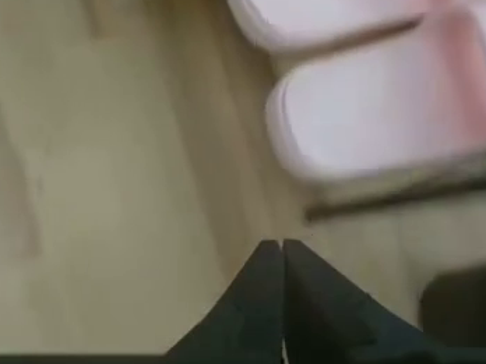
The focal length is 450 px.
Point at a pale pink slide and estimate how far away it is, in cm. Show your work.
Location: (437, 95)
Opposite edges: (405, 34), (439, 161)
Size in pixels = √((439 - 405)² + (161 - 34)²) = 131 px
True size ≈ 9.2 cm
Distance = focal length · true size / size in pixels = 450 · 9.2 / 131 = 31.6 cm
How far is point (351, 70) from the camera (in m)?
0.296
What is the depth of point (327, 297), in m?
0.075
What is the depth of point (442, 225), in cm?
38.2
